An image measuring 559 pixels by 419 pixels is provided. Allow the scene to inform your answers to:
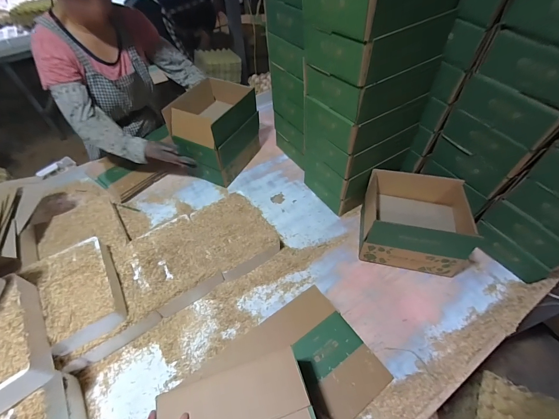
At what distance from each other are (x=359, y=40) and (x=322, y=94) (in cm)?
17.8

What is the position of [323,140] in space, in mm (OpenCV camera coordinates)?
(122, -193, 809)

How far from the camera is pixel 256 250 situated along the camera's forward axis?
792 millimetres

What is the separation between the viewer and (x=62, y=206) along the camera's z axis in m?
1.02

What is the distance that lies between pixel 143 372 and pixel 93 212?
509mm

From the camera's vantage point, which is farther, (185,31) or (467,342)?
(185,31)

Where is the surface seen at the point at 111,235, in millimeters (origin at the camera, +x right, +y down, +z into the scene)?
(-500, 77, 847)

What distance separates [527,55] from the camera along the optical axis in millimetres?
543

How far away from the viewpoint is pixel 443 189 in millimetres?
851

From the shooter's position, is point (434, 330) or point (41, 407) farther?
point (434, 330)

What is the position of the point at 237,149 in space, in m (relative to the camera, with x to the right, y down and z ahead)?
(-0.150, -0.210, 1.008)

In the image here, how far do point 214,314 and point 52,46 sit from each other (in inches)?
35.27

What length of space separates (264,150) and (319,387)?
0.84 meters

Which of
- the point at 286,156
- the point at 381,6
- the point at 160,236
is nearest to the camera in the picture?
the point at 381,6

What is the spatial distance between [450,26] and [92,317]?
3.294 feet

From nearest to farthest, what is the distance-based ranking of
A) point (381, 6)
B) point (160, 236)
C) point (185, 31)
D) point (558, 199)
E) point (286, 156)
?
point (381, 6)
point (558, 199)
point (160, 236)
point (286, 156)
point (185, 31)

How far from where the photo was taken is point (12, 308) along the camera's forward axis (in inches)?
21.99

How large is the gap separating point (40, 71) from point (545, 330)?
2.29m

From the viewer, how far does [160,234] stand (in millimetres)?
843

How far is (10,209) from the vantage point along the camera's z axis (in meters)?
0.79

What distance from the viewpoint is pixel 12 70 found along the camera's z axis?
1.94 m

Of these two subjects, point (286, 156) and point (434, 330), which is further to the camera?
point (286, 156)

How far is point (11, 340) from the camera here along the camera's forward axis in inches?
20.58
